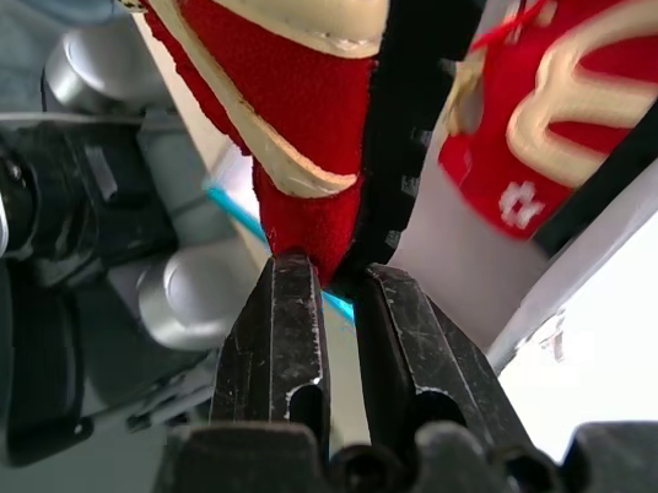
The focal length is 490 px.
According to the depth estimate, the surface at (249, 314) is 7.7 cm from the camera.
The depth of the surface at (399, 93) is 7.4 cm.
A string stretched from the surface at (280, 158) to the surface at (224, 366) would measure 3.3 cm.
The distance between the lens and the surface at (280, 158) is 7.7 cm.
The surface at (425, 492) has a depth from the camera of 5.2 cm.
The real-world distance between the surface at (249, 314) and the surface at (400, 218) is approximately 3.2 cm.
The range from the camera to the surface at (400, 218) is 8.8 cm.
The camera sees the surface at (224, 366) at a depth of 7.1 cm.
